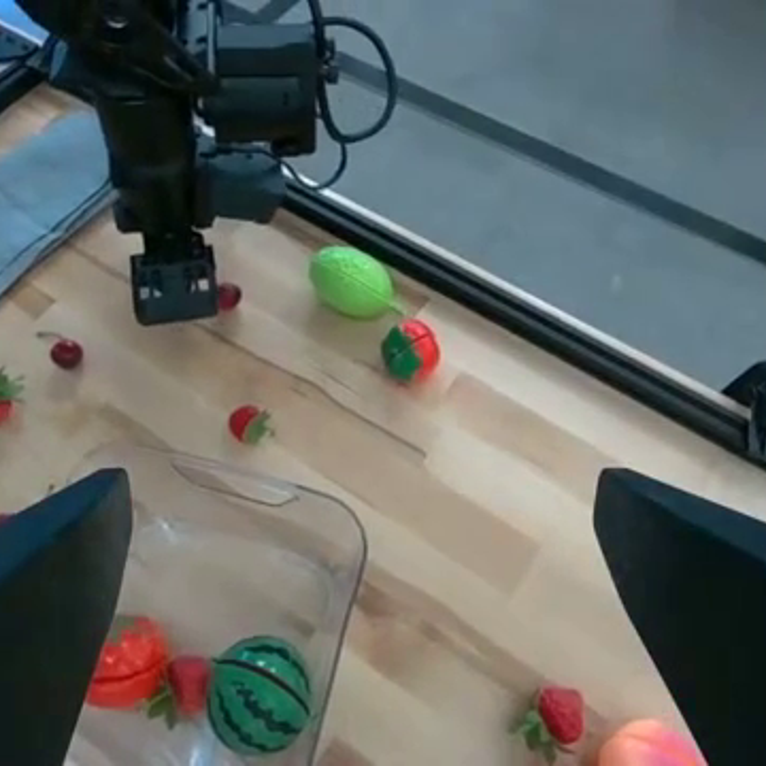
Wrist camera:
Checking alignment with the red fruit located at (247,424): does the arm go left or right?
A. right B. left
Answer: B. left
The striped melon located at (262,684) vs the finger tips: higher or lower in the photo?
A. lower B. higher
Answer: A. lower
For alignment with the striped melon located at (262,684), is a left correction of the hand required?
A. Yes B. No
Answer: A. Yes
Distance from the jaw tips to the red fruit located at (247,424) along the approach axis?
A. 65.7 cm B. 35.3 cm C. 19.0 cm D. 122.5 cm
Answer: B. 35.3 cm
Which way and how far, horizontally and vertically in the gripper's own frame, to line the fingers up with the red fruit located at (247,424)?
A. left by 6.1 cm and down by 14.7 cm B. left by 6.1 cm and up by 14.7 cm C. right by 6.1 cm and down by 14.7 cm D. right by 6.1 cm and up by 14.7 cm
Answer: A. left by 6.1 cm and down by 14.7 cm
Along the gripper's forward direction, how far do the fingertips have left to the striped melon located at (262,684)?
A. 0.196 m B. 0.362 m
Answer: A. 0.196 m
